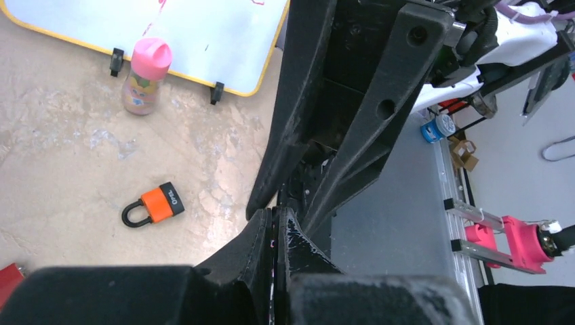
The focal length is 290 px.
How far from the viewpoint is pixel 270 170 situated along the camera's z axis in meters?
0.151

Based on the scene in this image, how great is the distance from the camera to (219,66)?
1.561 feet

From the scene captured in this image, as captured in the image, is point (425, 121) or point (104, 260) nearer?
point (104, 260)

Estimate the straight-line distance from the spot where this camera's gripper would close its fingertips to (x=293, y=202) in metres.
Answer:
0.381

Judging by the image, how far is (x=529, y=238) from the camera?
2.773 feet

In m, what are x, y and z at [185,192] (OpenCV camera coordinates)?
(-0.157, 0.040, 0.429)

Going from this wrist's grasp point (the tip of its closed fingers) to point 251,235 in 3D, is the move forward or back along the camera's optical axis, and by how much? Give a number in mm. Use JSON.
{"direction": "back", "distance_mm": 45}

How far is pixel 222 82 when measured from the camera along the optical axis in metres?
0.487

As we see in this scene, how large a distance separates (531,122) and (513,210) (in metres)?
0.725

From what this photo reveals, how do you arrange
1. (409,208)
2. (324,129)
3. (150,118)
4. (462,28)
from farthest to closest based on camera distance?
(409,208) → (150,118) → (324,129) → (462,28)

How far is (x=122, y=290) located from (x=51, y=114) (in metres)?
0.451

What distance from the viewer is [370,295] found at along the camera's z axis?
3.2 centimetres

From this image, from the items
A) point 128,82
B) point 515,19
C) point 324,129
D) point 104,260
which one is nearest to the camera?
point 324,129

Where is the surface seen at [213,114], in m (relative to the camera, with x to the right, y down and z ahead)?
(-0.135, -0.089, 0.505)

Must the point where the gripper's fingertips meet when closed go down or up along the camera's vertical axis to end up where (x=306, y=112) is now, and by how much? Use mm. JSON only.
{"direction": "up", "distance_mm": 54}

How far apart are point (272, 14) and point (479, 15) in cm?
34.4

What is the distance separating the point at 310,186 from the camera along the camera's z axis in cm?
54.5

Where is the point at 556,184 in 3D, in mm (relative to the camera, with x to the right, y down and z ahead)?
(1919, 139, 2091)

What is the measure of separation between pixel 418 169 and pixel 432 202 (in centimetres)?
9.5

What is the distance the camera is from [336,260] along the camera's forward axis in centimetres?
52.7

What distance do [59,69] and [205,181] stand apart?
248 mm

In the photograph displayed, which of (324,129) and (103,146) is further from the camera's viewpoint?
(103,146)

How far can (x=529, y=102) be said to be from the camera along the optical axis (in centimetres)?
56.7

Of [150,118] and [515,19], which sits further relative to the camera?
[150,118]

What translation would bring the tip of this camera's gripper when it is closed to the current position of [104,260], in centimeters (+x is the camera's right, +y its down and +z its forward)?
(-21.7, 8.9, 19.8)

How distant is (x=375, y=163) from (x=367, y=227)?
449mm

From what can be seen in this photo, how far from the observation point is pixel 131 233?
371mm
